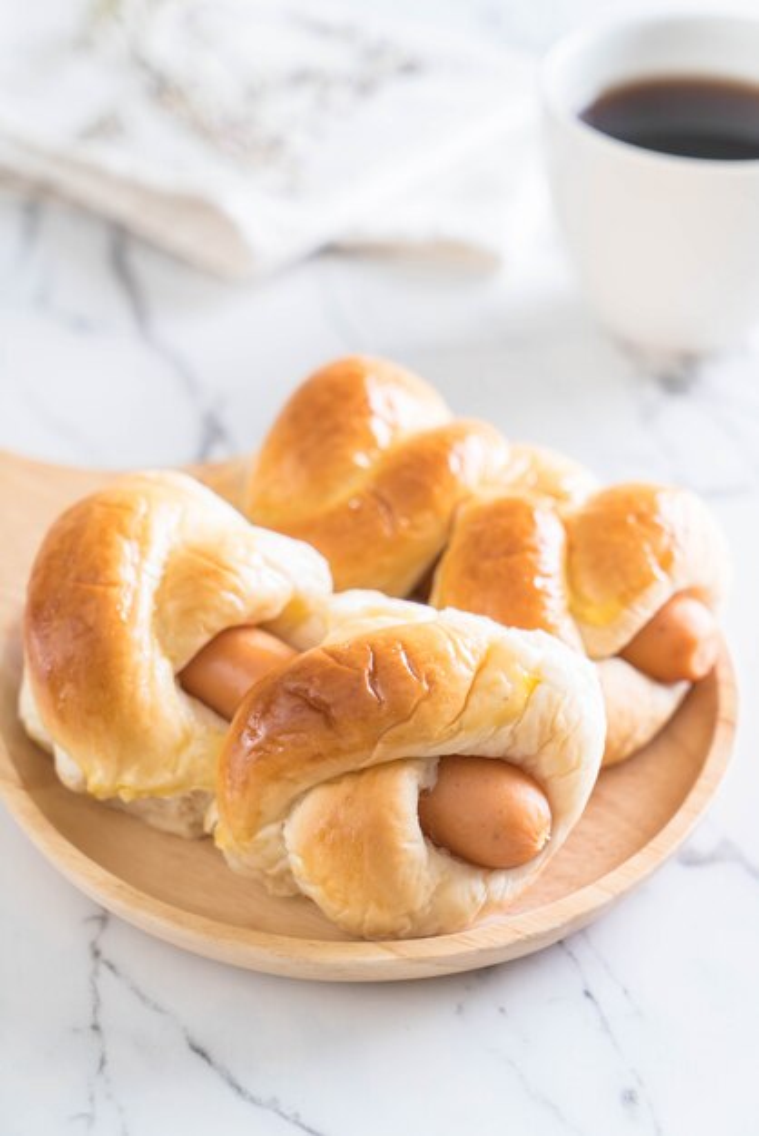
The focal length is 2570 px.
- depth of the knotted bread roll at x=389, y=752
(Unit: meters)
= 0.593
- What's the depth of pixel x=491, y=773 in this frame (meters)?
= 0.600
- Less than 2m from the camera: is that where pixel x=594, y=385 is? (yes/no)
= Yes
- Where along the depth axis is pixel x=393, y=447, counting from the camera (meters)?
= 0.696
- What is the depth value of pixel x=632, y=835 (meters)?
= 0.646
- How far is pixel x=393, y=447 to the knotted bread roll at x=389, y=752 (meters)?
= 0.127
